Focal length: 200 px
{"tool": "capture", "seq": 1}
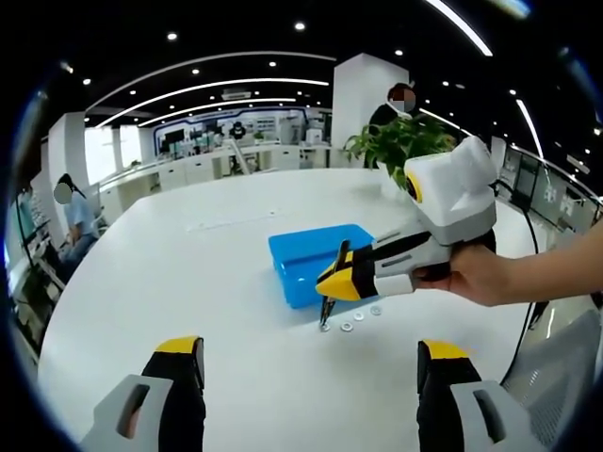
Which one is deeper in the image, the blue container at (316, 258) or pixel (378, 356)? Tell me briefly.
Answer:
The blue container at (316, 258) is deeper.
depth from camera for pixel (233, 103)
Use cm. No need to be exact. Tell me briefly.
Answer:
The camera is 388 centimeters from pixel (233, 103).
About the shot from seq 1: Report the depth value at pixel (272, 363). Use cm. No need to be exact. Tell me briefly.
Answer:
19 centimeters from the camera.
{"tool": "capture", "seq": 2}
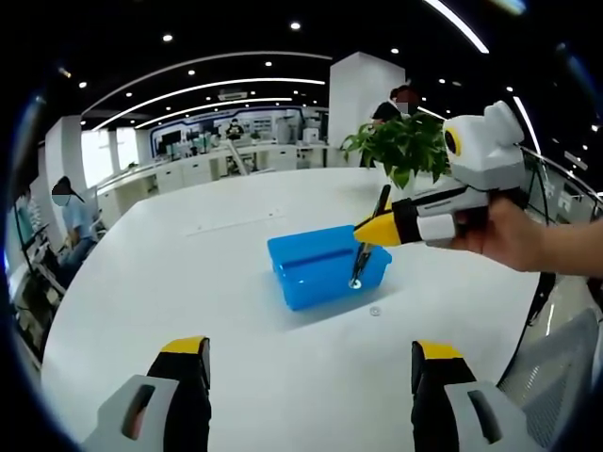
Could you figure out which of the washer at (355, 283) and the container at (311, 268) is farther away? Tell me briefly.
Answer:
The container, it's more distant.
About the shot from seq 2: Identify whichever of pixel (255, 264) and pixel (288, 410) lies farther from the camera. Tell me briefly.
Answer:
The more distant is pixel (255, 264).
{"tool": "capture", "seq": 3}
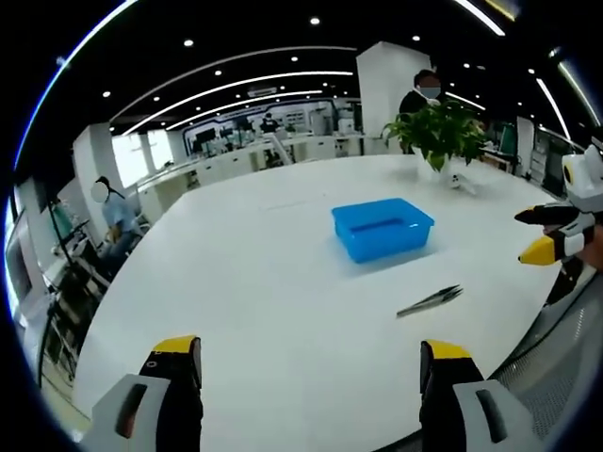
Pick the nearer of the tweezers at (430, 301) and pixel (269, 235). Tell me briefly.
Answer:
The tweezers at (430, 301), by the look of it.
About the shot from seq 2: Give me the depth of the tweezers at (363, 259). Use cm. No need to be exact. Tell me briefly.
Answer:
Close to 21 centimeters.
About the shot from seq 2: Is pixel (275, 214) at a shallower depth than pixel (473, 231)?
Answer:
No
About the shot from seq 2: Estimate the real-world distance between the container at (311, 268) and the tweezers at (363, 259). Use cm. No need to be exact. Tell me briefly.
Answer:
That's roughly 15 centimeters.
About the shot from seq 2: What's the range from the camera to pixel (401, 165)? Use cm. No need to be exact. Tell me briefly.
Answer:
About 55 centimeters.
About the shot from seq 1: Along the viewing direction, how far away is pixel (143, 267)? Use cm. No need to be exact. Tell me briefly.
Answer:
Close to 31 centimeters.
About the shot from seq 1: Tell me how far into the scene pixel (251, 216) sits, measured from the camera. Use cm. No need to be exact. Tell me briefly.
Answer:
About 52 centimeters.
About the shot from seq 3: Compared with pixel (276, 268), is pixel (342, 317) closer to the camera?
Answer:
Yes
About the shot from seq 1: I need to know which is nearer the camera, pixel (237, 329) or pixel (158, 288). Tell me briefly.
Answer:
It looks like pixel (237, 329) is nearer.
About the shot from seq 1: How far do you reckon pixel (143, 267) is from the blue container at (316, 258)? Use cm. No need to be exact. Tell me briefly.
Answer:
Roughly 37 centimeters in a straight line.
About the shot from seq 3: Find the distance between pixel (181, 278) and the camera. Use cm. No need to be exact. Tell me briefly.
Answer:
Somewhere near 34 centimeters.
